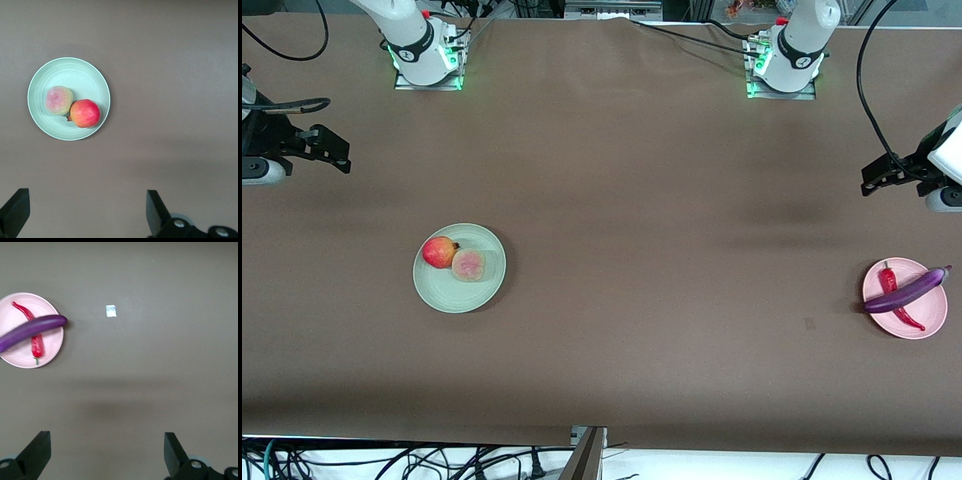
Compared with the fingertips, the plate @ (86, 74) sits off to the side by 0.032 meters left.
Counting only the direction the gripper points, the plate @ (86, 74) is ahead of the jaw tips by 0.407 meters.
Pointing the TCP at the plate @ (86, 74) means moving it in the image up.
